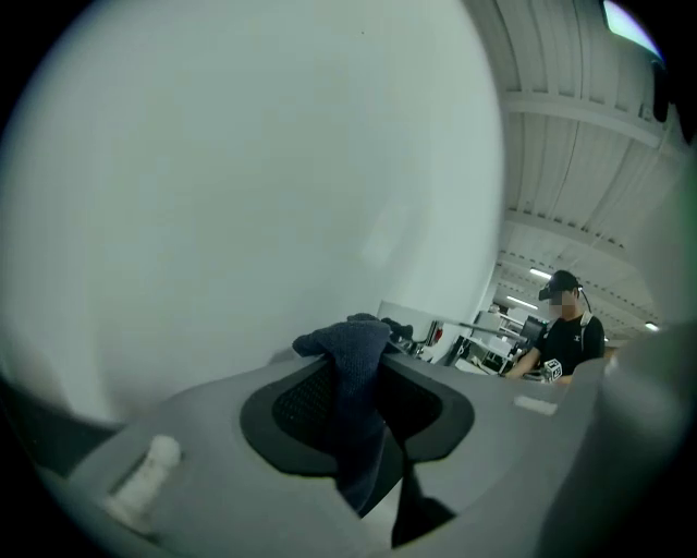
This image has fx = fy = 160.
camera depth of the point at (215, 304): 7.9 cm.
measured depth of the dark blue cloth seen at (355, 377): 9.1 cm.
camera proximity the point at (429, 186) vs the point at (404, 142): The point at (404, 142).
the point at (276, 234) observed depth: 9.2 cm.
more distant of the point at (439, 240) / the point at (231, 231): The point at (439, 240).
